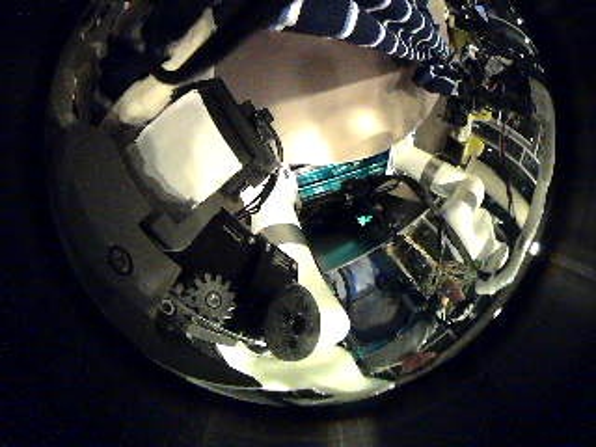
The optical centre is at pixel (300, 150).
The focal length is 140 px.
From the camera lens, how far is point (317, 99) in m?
0.22

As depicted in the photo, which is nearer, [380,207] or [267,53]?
[267,53]

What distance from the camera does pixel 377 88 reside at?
24.0cm

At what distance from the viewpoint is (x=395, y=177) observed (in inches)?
13.88

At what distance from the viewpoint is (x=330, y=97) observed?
0.22 metres

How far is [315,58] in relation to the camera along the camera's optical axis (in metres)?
0.19

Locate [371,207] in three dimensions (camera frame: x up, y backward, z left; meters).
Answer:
(-0.145, -0.320, -0.181)

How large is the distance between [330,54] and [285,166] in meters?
0.24

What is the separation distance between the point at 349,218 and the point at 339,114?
0.32 m

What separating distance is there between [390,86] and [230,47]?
300 millimetres

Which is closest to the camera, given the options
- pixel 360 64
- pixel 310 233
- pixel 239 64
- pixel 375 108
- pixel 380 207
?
pixel 239 64

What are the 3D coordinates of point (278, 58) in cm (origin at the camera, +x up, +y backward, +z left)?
(12.9, -17.5, 3.1)

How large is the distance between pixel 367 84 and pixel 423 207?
391 millimetres

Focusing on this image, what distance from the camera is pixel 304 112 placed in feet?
0.72

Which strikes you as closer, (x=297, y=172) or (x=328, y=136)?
(x=328, y=136)

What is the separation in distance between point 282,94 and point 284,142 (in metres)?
0.08

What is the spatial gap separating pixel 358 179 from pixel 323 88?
0.32m

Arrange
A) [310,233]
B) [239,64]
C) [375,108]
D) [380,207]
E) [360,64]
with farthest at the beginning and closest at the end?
[310,233]
[380,207]
[375,108]
[360,64]
[239,64]

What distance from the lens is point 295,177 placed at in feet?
1.10

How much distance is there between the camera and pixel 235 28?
13.9 cm

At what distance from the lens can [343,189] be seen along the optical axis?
413mm

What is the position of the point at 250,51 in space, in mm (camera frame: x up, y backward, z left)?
(135, -159, 67)

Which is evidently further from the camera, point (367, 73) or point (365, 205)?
point (365, 205)
